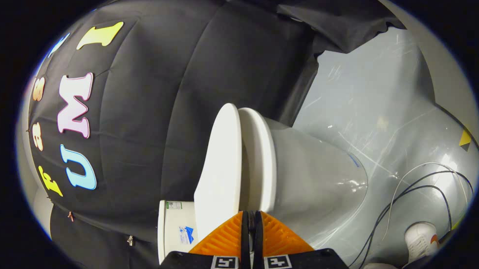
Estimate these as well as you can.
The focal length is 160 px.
Weighing the surface at column 245, row 107 against the tank at column 175, row 229 for camera distance, the nearer is the tank at column 175, row 229.
Measured from the camera, the surface at column 366, row 96 is four hundred twenty-four millimetres away.
The range from the camera to the grey floor at column 375, row 104 is three hundred eighty-nine millimetres.
Relative to the camera, the surface at column 128, row 168 is deeper than the surface at column 365, row 103 by two hundred forty millimetres.
The estimated distance from the surface at column 365, row 103 to the surface at column 266, row 254 is six hundred millimetres.
From the tank at column 175, row 229 to the grey floor at column 375, row 104 it is eight hundred thirty-five millimetres.
